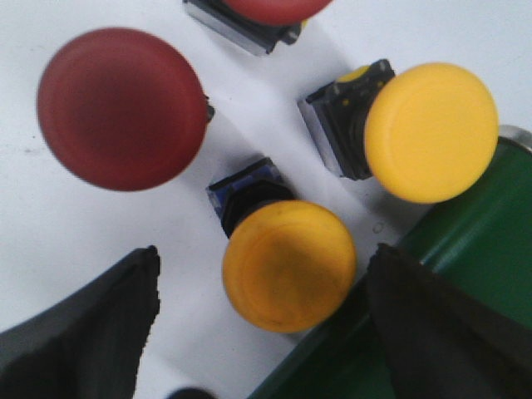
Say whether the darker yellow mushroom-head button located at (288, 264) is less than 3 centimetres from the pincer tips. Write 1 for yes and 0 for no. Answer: 1
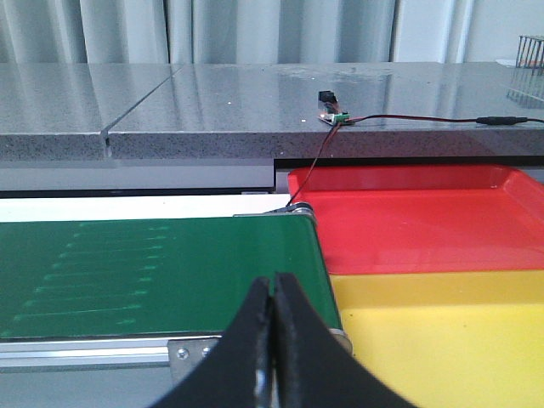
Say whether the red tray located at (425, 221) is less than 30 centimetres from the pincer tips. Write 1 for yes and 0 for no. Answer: 0
